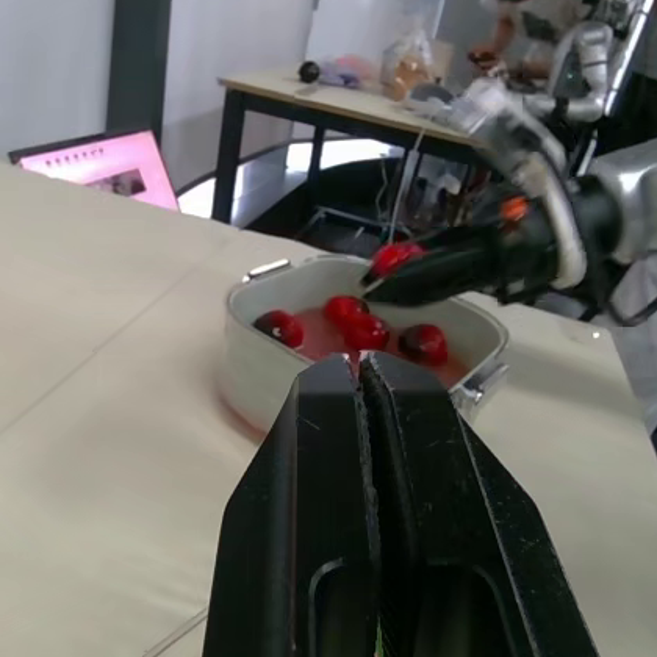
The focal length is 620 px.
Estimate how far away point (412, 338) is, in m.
0.404
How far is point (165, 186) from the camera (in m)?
1.087
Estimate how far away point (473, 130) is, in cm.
32.9
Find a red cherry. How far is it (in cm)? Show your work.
Location: (282, 326)
Edges: (262, 315), (302, 338)
Size in the image = sqrt((302 - 262)^2 + (338 - 315)^2) = 46 px
Physical size: about 2.9 cm
Distance from the camera = focal length * physical size / size in the image = 620 * 2.9 / 46 = 39.1 cm
